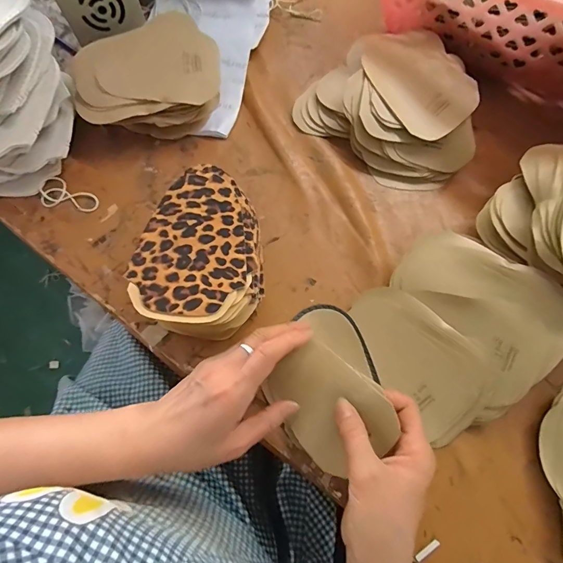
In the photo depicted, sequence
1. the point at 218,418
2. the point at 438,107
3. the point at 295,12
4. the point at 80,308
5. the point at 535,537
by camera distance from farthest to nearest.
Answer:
the point at 80,308
the point at 295,12
the point at 438,107
the point at 535,537
the point at 218,418

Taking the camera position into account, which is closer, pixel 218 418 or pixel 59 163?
pixel 218 418

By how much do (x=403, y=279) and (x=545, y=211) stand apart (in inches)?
5.35

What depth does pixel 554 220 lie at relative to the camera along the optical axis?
0.320m

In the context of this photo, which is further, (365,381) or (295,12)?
(295,12)

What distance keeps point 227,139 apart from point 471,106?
27.3cm

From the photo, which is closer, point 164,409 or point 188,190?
point 164,409

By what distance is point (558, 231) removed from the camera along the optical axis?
1.027 ft

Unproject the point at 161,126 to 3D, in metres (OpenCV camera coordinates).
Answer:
(-0.135, -0.175, 0.414)

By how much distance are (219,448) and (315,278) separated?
19.0 cm

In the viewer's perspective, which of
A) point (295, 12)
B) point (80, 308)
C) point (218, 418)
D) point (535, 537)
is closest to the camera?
point (218, 418)

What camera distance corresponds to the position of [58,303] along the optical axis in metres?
1.081

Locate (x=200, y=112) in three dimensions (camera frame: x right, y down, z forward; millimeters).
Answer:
(-92, -191, 416)

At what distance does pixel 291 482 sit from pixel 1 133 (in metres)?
0.478

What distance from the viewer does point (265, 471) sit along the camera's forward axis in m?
0.437

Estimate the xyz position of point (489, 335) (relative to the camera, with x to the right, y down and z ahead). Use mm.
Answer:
(185, 48, 327)

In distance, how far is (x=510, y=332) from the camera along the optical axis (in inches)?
12.66

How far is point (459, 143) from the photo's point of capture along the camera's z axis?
0.404 meters

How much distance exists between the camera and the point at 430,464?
280mm

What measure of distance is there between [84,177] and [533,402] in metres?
0.526

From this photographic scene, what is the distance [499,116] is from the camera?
0.445 meters

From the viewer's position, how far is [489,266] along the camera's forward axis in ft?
1.099

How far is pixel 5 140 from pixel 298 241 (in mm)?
302
